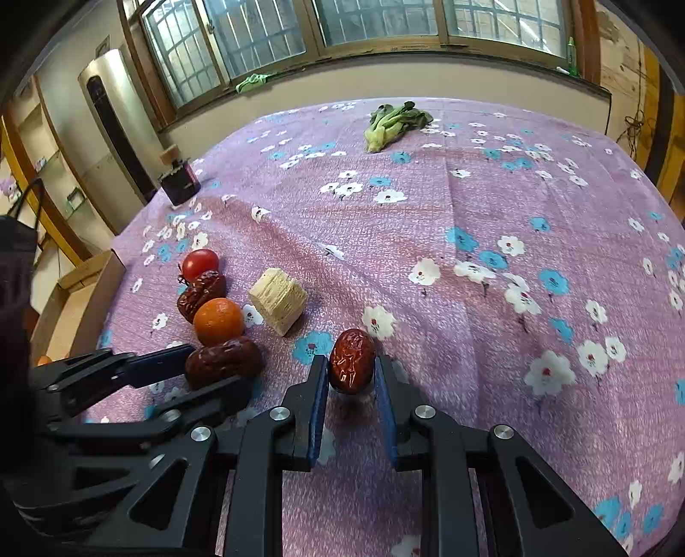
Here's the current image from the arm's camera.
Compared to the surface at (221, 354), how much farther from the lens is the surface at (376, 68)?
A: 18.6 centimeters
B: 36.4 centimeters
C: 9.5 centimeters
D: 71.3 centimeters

D

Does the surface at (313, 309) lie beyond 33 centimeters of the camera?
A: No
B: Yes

A

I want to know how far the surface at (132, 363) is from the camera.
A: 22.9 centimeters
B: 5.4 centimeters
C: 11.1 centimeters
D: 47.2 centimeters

C

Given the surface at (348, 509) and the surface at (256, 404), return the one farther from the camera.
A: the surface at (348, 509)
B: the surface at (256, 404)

B

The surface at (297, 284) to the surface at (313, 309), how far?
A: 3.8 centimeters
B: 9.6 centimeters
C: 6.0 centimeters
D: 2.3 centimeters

D

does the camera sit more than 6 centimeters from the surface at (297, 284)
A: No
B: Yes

B

